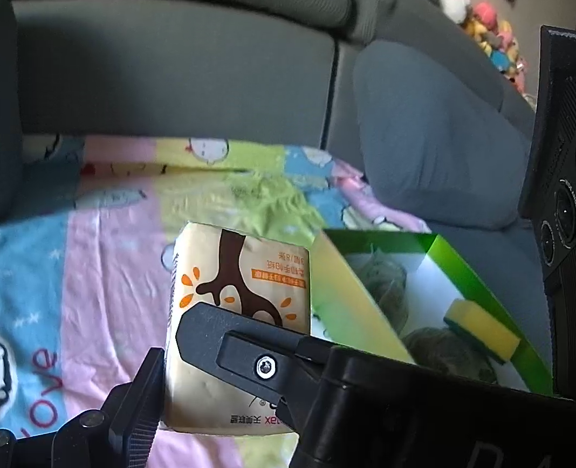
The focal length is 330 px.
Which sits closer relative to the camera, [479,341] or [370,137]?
[479,341]

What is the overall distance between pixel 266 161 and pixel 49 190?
1.244 ft

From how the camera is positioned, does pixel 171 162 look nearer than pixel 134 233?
No

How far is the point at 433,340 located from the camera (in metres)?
0.262

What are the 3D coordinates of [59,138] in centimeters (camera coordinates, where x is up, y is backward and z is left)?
(16.7, -43.0, 36.0)

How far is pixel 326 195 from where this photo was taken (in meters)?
0.582

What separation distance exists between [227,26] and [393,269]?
0.496 meters

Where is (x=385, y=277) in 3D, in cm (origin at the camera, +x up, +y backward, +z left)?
(-3.9, -30.1, -9.2)

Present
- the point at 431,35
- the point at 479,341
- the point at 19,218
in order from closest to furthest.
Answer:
the point at 479,341 → the point at 19,218 → the point at 431,35

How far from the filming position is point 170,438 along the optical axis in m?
0.186

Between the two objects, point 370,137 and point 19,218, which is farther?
point 370,137

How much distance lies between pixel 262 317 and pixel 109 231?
0.316 metres

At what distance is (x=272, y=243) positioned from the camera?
0.122 meters

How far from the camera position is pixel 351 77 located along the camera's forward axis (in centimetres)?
65.8

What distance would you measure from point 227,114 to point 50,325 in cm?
46.6

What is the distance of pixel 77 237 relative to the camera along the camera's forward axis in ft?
1.072

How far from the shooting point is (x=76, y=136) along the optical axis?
0.446 metres

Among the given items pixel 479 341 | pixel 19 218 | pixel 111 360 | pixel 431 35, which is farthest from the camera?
pixel 431 35

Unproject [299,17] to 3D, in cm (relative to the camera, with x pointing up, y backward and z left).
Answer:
(43.0, -56.0, -3.8)

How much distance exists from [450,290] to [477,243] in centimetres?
38.8

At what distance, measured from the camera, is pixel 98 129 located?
0.466 metres

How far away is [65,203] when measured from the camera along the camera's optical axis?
383mm

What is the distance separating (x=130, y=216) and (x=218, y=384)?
347 millimetres
